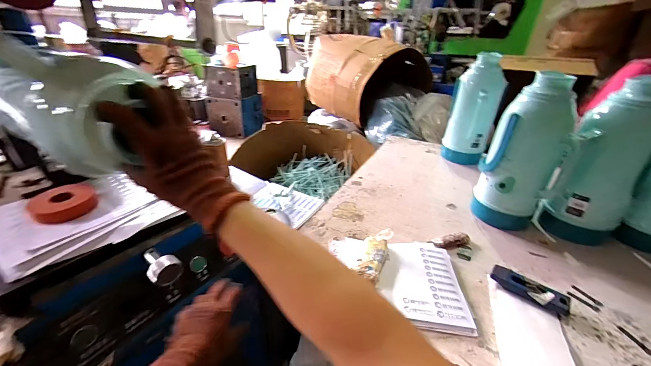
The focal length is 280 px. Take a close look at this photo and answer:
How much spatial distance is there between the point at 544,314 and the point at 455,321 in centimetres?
18.0

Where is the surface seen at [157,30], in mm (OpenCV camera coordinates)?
(-736, -666, 1217)

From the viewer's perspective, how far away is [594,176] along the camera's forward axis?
2.467 ft

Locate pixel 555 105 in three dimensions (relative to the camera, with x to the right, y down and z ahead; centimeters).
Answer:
(53.6, -18.1, 64.8)

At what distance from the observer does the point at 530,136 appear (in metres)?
0.669

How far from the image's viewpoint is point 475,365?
1.443 ft

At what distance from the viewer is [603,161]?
727mm

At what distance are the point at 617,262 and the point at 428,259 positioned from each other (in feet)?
1.487

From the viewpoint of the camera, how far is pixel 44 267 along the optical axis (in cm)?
41.6

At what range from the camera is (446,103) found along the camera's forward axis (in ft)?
5.082

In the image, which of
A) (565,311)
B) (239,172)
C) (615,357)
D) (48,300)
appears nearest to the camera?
(48,300)

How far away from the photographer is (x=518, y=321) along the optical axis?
0.519 meters

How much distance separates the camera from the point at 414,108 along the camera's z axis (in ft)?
5.264

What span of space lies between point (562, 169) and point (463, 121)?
456 millimetres

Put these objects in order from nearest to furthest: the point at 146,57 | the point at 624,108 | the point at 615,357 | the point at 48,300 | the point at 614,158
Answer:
the point at 48,300 → the point at 615,357 → the point at 624,108 → the point at 614,158 → the point at 146,57

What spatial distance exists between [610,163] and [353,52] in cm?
140.7

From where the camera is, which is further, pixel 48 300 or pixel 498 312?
pixel 498 312

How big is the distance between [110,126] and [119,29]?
121.7 cm

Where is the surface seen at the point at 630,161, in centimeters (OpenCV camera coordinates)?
(71.1, -5.1, 64.8)

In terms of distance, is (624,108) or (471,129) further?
(471,129)

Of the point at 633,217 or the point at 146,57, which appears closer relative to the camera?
the point at 633,217

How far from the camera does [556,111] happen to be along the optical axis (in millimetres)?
645

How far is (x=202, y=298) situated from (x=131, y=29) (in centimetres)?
125.9
